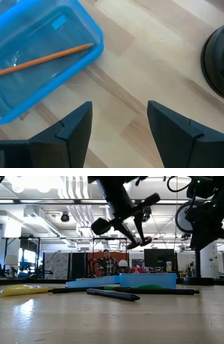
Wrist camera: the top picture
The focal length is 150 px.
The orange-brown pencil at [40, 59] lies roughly 19 centimeters from the fingertips.
